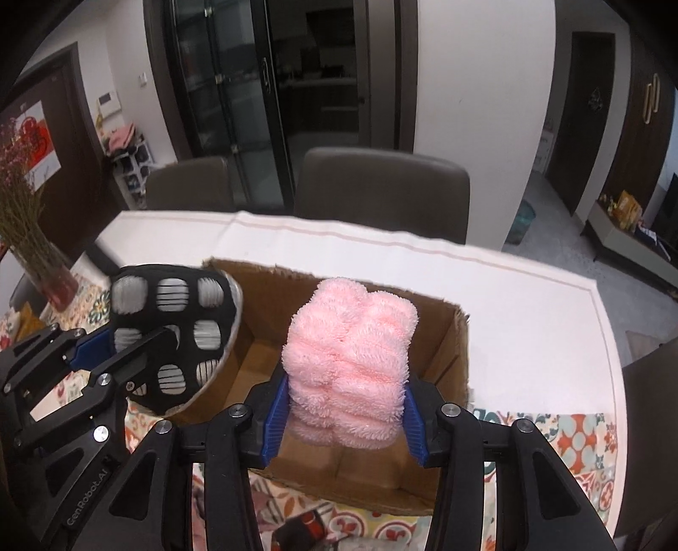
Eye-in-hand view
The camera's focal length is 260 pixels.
Which is further into the scene, the pink fluffy cloth at 352,360 or the spot at pixel 273,179?
Answer: the spot at pixel 273,179
Which is further into the scene, the spot at pixel 373,121 or the spot at pixel 264,362?
Answer: the spot at pixel 373,121
Which is further into the scene, the spot at pixel 526,279 or the spot at pixel 420,444?
Answer: the spot at pixel 526,279
Which is further into the scene, the spot at pixel 370,328 or the spot at pixel 195,224?
Answer: the spot at pixel 195,224
how far is it the spot at pixel 370,328 to the pink fluffy cloth at 352,360
Answer: 0.017 metres
